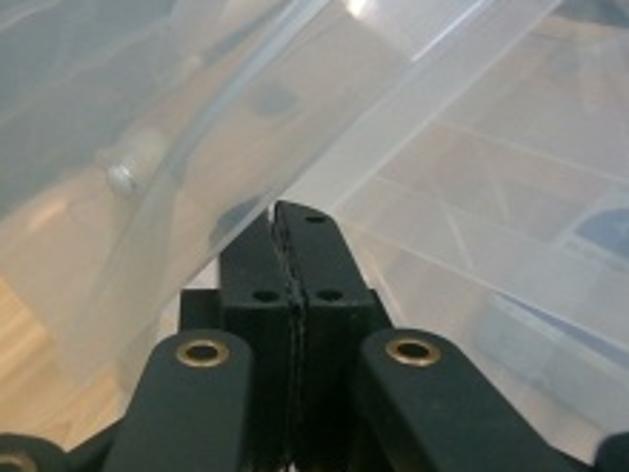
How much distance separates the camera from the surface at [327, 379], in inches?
3.5 inches

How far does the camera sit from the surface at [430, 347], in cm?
8.2 centimeters

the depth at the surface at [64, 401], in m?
0.315 meters

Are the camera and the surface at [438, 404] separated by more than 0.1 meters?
no

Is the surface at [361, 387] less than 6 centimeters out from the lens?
no

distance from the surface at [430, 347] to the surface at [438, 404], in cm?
1.3 centimeters

